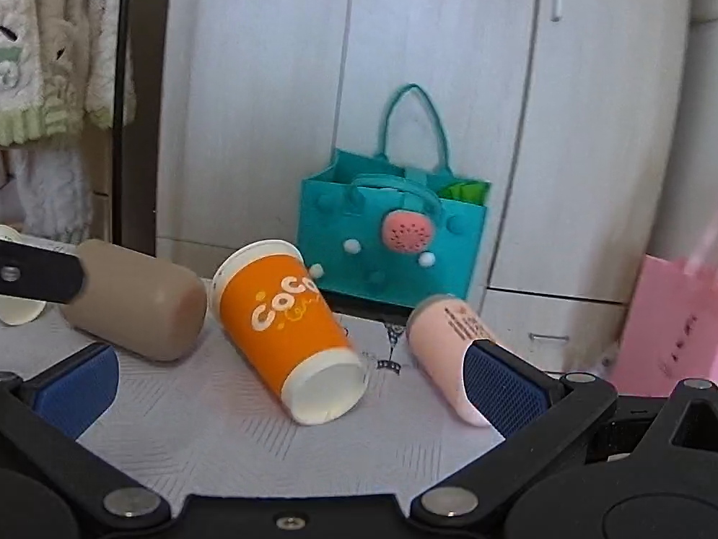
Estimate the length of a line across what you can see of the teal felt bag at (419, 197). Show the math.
Real size: about 27.9 cm
Opposite edges: (314, 175), (485, 212)
Size in the image = sqrt((485 - 314)^2 + (212 - 175)^2) = 175 px
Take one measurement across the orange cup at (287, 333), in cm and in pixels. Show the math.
Real size: about 7.1 cm
Opposite edges: (246, 358), (330, 309)
Size in the image = sqrt((330 - 246)^2 + (358 - 309)^2) = 97 px
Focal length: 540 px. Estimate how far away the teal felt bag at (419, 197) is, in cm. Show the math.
Distance = focal length * real size / size in the image = 540 * 27.9 / 175 = 86.1 cm
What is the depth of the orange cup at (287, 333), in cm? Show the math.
Distance = focal length * real size / size in the image = 540 * 7.1 / 97 = 39.5 cm
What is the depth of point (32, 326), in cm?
41.6
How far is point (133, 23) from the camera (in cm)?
103.0
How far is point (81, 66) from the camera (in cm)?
94.4
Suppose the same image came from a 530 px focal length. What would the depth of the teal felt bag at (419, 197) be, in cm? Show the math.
Distance = focal length * real size / size in the image = 530 * 27.9 / 175 = 84.5 cm
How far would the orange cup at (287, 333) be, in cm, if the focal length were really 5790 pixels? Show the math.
Distance = focal length * real size / size in the image = 5790 * 7.1 / 97 = 423.8 cm
